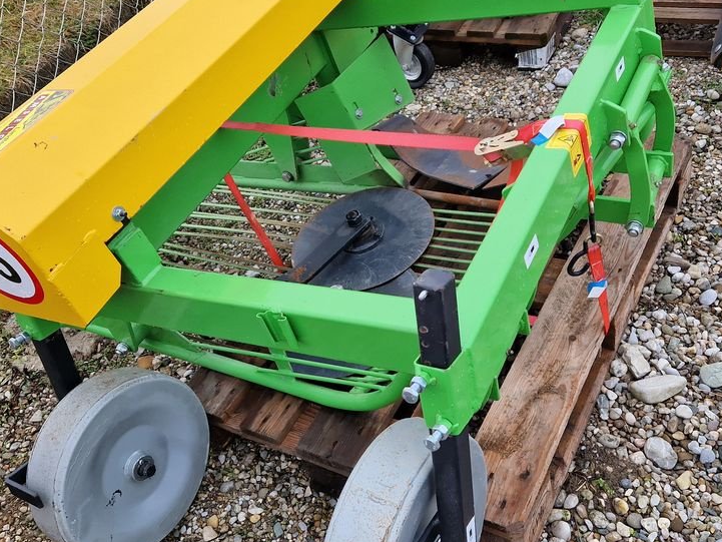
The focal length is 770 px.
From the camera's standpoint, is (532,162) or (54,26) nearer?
(532,162)

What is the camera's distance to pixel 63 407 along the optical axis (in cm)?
225

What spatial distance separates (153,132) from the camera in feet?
6.58

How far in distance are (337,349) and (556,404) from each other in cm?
89

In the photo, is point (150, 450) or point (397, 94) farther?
point (397, 94)

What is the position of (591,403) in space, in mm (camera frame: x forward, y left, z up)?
(2467, -743, -425)

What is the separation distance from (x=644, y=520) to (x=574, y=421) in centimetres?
35

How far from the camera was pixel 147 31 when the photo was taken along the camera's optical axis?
2.14 m

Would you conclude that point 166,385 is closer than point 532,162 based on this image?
No

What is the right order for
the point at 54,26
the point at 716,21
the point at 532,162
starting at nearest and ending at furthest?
the point at 532,162
the point at 716,21
the point at 54,26

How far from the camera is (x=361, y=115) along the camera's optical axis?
9.43 feet

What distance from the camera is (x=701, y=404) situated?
254 centimetres

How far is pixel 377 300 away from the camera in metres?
1.68

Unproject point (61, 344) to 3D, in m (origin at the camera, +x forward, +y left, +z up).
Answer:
(2.37, 0.91, -0.22)

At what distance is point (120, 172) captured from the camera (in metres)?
1.94

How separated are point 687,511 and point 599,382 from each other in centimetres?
47

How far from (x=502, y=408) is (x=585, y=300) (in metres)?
0.53

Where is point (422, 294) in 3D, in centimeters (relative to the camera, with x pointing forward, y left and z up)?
(133, -11, -4)

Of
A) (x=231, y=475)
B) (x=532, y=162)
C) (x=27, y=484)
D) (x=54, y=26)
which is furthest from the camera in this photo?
(x=54, y=26)

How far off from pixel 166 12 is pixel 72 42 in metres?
3.12

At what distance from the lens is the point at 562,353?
2454mm

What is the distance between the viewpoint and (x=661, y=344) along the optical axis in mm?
2729

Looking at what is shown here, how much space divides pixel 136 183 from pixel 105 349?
1508 millimetres
